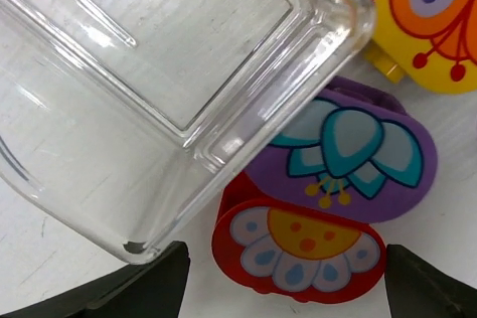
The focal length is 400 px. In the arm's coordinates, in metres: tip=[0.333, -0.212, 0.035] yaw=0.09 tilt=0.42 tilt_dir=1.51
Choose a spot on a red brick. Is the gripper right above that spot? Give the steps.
Red brick: at (298, 249)
Going straight down, the gripper lands at: (284, 252)
Gap right in the image ~ 0.005 m
Gap up in the image ~ 0.007 m
Image right, in the arm's axes = (cos(yaw), sin(yaw)) = (cos(0.09), sin(0.09)) = (0.996, 0.090)
Image up, in the arm's axes = (-sin(yaw), cos(yaw)) = (-0.090, 0.996)
Move = gap right * image right + gap up * image up = 0.005 * (0.996, 0.090) + 0.007 * (-0.090, 0.996) = (0.004, 0.007) m
Goal = tip + move = (0.333, -0.212) + (0.004, 0.007) = (0.337, -0.205) m
Distance to move = sqrt(0.004**2 + 0.007**2) = 0.008 m
Lined up (within 0.02 m)? 0.008 < 0.02, so yes
